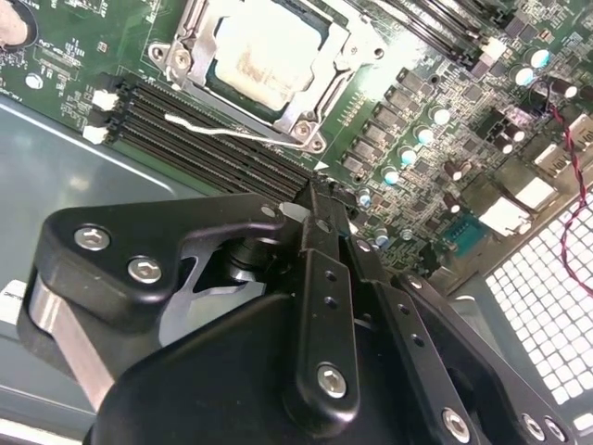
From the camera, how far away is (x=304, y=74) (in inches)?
7.05

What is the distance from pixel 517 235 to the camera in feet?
0.659

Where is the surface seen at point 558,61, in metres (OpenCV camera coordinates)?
(0.130, -0.078, 0.179)

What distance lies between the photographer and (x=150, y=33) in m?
0.177

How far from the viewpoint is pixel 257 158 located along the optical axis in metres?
0.211

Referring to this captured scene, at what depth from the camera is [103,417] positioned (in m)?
0.050

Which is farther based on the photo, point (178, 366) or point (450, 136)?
point (450, 136)

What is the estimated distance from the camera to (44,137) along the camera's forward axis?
7.78 inches

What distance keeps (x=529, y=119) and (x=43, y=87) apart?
0.849ft

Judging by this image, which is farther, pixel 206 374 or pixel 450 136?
pixel 450 136

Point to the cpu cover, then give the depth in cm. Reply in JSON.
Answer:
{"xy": [307, 117], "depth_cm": 19.4}

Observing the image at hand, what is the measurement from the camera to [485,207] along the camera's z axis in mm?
197

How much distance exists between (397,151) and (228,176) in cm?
9.8

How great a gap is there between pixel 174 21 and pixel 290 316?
159 millimetres

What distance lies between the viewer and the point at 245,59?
17.5cm

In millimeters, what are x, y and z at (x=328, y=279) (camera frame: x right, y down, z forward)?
(8, 14, 90)

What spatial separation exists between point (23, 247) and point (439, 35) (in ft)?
1.012

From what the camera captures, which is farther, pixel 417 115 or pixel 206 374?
pixel 417 115
